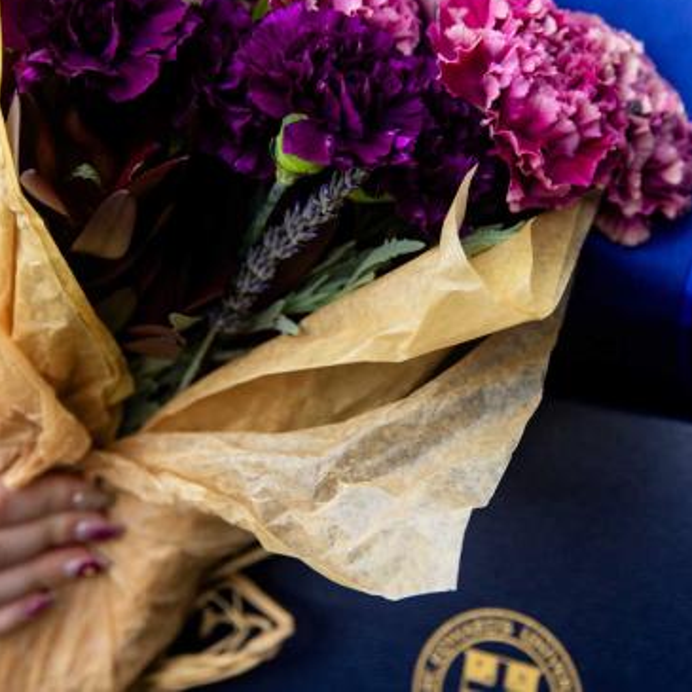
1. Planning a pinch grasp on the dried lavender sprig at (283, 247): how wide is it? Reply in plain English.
Probably around 0.5 inches.
